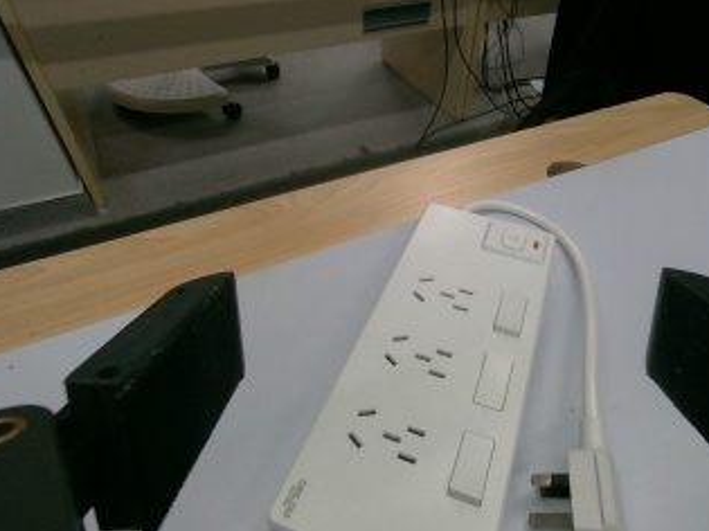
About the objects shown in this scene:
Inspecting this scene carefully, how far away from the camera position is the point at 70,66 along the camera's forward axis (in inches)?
45.70

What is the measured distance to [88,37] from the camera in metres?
1.139

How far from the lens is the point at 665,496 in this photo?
0.211 meters

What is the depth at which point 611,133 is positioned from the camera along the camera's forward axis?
0.477 m

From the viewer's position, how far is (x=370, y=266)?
32.0 centimetres

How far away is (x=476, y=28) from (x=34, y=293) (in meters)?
1.501

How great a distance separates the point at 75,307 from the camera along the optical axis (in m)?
0.327

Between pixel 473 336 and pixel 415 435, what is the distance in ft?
0.205

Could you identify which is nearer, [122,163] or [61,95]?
[61,95]

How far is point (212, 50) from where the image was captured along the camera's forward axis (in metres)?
1.258

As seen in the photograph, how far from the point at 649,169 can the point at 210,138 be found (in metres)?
1.502

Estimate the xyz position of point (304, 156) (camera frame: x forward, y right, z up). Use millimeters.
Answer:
(1580, -155, 349)

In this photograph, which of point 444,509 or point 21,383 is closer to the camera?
point 444,509

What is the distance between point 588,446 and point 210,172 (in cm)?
147.3

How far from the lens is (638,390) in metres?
0.250

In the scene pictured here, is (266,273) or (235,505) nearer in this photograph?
(235,505)

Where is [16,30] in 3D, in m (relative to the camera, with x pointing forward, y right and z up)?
(1.075, -0.704, 0.493)

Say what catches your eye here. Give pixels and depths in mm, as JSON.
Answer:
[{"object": "power strip", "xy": [422, 367], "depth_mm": 234}]
